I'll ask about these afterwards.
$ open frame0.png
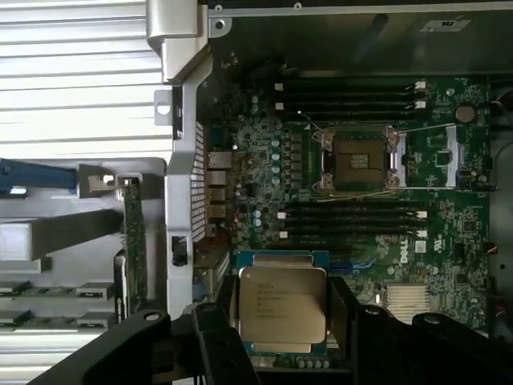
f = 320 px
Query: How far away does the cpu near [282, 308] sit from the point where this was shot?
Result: From the viewpoint of this photo, the cpu near [282, 308] is 135 millimetres away.
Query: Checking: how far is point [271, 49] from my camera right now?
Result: From the look of it, point [271, 49] is 271 millimetres from the camera.
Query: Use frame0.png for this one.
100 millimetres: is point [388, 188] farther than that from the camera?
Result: yes
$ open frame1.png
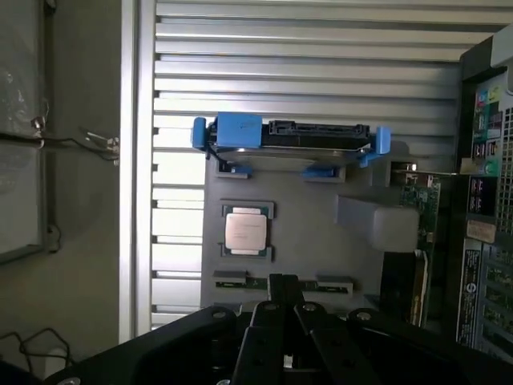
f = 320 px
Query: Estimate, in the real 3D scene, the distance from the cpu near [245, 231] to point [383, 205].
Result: The Euclidean distance from the cpu near [245, 231] to point [383, 205] measures 153 millimetres.
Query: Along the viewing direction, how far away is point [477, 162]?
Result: The distance between the lens and point [477, 162] is 313 millimetres.
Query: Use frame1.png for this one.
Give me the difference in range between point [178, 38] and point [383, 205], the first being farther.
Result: Depth-wise, point [178, 38] exceeds point [383, 205] by 128 millimetres.
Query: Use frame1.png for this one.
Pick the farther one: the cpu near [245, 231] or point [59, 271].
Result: Comparing point [59, 271] and the cpu near [245, 231], the more distant object is point [59, 271].
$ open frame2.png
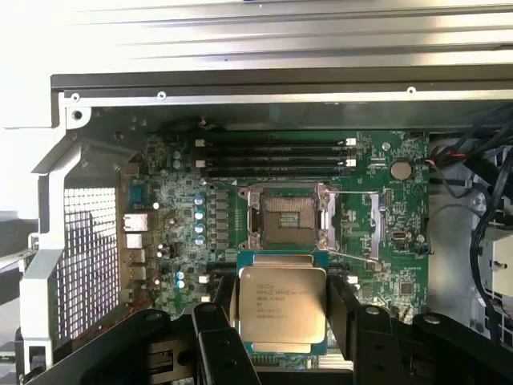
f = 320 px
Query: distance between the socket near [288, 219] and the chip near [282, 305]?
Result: The distance separating the socket near [288, 219] and the chip near [282, 305] is roughly 191 millimetres.
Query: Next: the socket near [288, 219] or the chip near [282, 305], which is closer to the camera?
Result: Comparing how far the socket near [288, 219] and the chip near [282, 305] are from the camera, the nearer is the chip.
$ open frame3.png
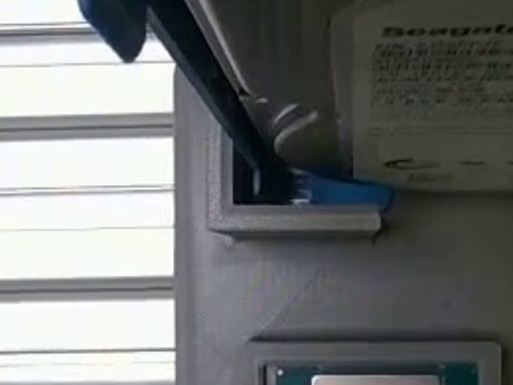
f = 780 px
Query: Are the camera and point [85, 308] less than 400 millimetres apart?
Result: yes
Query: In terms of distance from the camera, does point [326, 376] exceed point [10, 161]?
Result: no
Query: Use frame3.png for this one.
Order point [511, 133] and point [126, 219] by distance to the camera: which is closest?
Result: Point [511, 133] and point [126, 219] differ in depth, and the closer of them is point [511, 133].
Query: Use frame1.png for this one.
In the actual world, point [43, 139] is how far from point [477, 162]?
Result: A straight line from point [43, 139] to point [477, 162] would be 609 millimetres long.
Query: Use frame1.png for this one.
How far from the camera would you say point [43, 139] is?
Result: Point [43, 139] is at a depth of 514 millimetres.
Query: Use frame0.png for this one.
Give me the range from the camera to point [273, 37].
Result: Looking through the camera, point [273, 37] is about 243 millimetres away.
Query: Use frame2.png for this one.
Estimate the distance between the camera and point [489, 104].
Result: From where the picture was taken, point [489, 104] is about 188 millimetres away.
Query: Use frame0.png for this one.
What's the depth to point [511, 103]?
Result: Point [511, 103] is at a depth of 337 millimetres.
